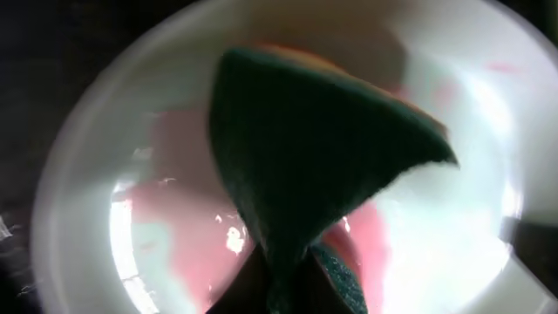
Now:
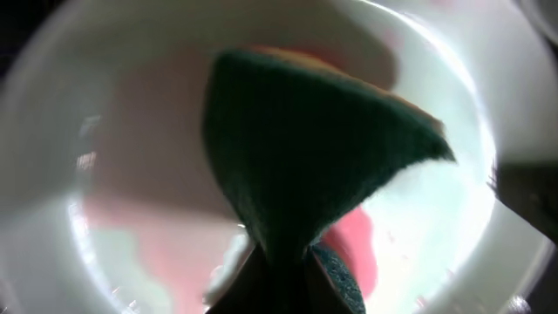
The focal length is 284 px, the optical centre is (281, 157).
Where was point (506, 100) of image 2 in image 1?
[543, 150]
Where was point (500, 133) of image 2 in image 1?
[529, 180]
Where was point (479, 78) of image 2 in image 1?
[523, 124]
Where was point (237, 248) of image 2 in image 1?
hidden
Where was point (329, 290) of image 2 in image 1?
on the gripper
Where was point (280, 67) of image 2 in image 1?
moved
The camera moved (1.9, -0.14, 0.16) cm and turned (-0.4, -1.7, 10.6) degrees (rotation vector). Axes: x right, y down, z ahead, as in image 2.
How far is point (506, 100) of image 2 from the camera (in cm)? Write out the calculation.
Match in image 1: (543, 150)
Lens distortion: small
Without the rotation = (543, 150) rotated by (0.4, 1.7, -10.6) degrees = (553, 98)
Shift in x = 553 − 506 = 47 px
Pixels from centre = 553 − 281 = 272 px
Depth = (focal length × move right − pixels from centre × move ahead) / shift = (284 × 1.9 − 272 × 0.16) / 47 = (539.6 − 43.52) / 47 = 496.08 / 47 = 10.6 cm
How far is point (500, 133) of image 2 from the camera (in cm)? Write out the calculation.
Match in image 1: (529, 180)
Lens distortion: small
Without the rotation = (529, 180) rotated by (0.4, 1.7, -10.6) degrees = (544, 131)
Shift in x = 544 − 500 = 44 px
Pixels from centre = 544 − 281 = 263 px
Depth = (focal length × move right − pixels from centre × move ahead) / shift = (284 × 1.9 − 263 × 0.16) / 44 = (539.6 − 42.08) / 44 = 497.52 / 44 = 11.3 cm
